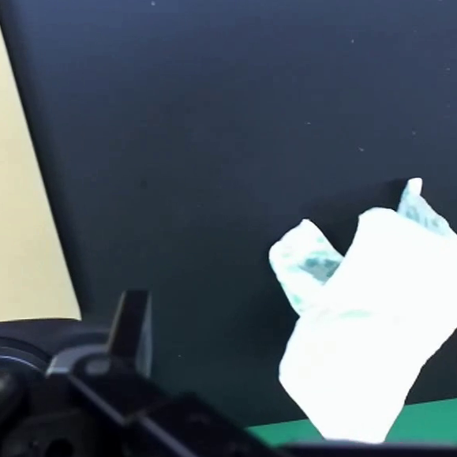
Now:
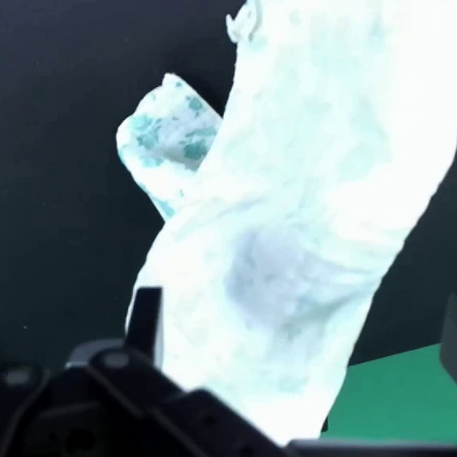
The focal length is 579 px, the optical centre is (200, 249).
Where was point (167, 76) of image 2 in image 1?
[304, 220]
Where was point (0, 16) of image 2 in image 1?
[221, 183]
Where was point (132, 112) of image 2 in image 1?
[280, 239]
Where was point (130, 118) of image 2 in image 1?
[279, 243]
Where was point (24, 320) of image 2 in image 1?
[181, 352]
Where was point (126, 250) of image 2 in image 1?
[256, 315]
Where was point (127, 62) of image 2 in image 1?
[283, 211]
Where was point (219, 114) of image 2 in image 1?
[330, 243]
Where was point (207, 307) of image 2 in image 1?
[338, 362]
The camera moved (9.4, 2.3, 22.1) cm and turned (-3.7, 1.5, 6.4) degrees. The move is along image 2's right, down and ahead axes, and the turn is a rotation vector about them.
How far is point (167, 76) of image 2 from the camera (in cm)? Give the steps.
In image 1: (304, 220)
Lens distortion: small
Corrected for the turn = (304, 220) rotated by (3.7, -1.5, -6.4) degrees = (283, 172)
Parallax in x = 283 - 167 = 116 px
Pixels from centre = 283 - 200 = 83 px
Depth = (focal length * move right - pixels from centre * move ahead) / parallax = (579 * 9.4 - 83 * 22.1) / 116 = (5442.6 - 1834.3) / 116 = 3608.3 / 116 = 31.1 cm
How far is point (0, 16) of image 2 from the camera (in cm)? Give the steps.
In image 1: (221, 183)
Lens distortion: small
Corrected for the turn = (221, 183) rotated by (3.7, -1.5, -6.4) degrees = (196, 144)
Parallax in x = 196 - 0 = 196 px
Pixels from centre = 196 - 200 = -4 px
Depth = (focal length * move right - pixels from centre * move ahead) / parallax = (579 * 9.4 - (-4) * 22.1) / 196 = (5442.6 - (-88.4)) / 196 = 5531 / 196 = 28.2 cm
